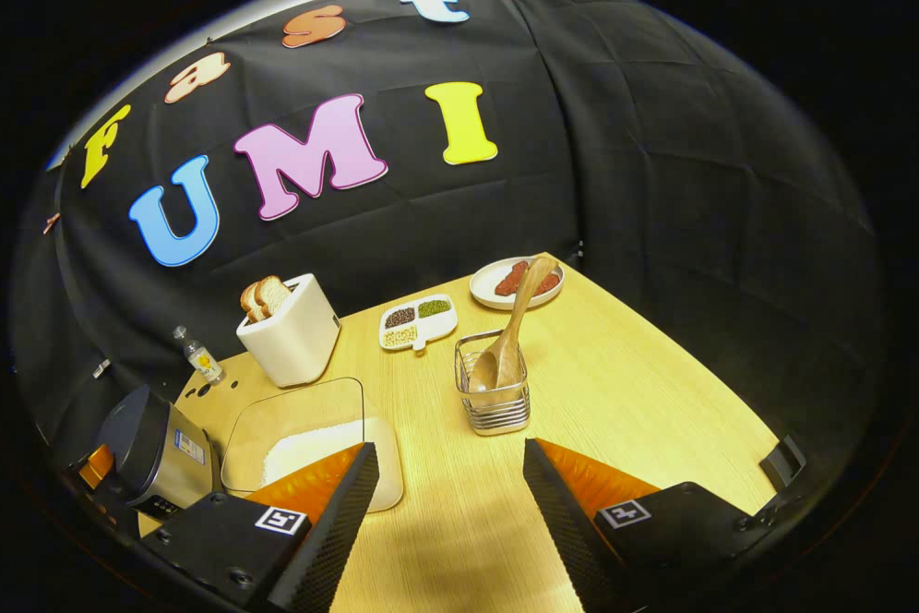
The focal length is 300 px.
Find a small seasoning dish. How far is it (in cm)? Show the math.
Position in the image: (418, 320)
Edges: (378, 337), (456, 313)
Span in the image = sqrt((456 - 378)**2 + (337 - 313)**2) = 82 px
Actual span ~ 16.4 cm
Depth = focal length * actual span / span in the image = 300 * 16.4 / 82 = 60.0 cm
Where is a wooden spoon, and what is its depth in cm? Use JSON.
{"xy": [495, 366], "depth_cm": 33.1}
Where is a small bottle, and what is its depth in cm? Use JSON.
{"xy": [196, 353], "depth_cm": 53.0}
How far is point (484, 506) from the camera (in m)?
0.249
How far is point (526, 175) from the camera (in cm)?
79.3
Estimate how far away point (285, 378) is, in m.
0.509
